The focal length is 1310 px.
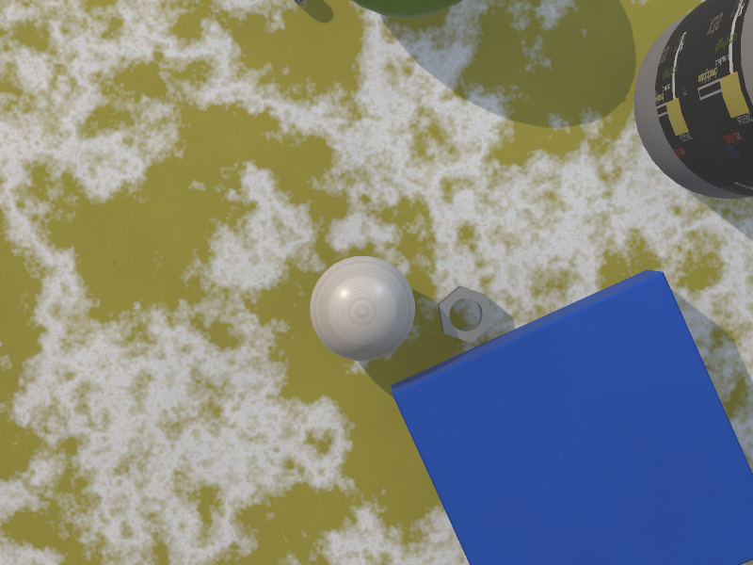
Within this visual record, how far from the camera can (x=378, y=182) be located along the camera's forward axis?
514mm

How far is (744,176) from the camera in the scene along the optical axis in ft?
1.398

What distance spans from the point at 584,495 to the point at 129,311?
190 mm

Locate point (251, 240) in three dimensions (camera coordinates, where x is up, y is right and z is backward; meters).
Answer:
(0.016, -0.049, -0.515)

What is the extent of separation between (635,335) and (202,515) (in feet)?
0.601

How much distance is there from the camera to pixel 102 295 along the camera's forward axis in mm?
515

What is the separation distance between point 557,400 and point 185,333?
0.147 meters

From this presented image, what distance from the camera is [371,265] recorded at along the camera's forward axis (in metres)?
0.485

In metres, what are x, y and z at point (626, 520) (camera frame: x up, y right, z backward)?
(-0.089, 0.093, -0.488)

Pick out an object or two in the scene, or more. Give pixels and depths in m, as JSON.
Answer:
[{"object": "nut", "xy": [476, 329], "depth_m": 0.506}]

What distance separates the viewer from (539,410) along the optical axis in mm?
487

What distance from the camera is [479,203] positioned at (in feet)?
1.687

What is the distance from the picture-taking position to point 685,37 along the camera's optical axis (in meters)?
0.438

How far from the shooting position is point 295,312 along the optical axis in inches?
20.31

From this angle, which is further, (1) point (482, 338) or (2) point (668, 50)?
(1) point (482, 338)

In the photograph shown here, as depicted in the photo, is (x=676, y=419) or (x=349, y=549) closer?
(x=676, y=419)

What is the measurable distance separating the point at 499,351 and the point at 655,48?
129 millimetres
